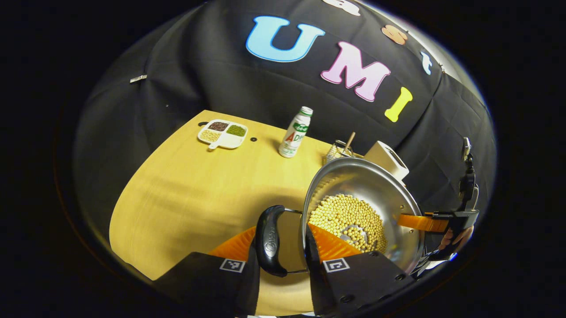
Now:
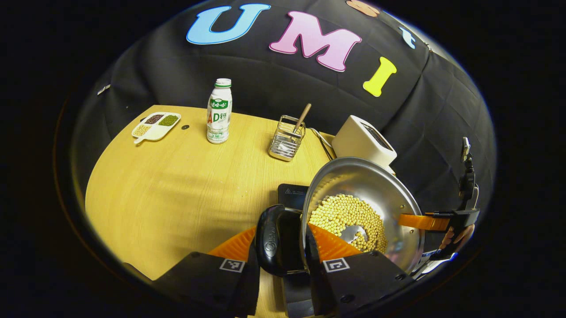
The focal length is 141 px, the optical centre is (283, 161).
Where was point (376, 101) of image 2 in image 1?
[393, 126]
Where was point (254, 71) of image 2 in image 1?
[307, 96]
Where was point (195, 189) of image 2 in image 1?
[286, 193]
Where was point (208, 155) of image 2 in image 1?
[285, 166]
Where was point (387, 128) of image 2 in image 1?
[398, 149]
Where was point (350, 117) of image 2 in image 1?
[377, 142]
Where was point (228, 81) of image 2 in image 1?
[310, 111]
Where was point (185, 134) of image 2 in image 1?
[257, 146]
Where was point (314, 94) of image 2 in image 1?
[349, 119]
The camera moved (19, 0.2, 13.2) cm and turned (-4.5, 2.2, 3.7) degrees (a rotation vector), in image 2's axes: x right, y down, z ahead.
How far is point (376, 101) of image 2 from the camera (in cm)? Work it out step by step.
In image 1: (393, 126)
Lens distortion: too large to triangulate
Depth ~ 62.8 cm
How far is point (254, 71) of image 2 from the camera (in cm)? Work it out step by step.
In image 1: (307, 96)
Lens distortion: too large to triangulate
Depth ~ 46.8 cm
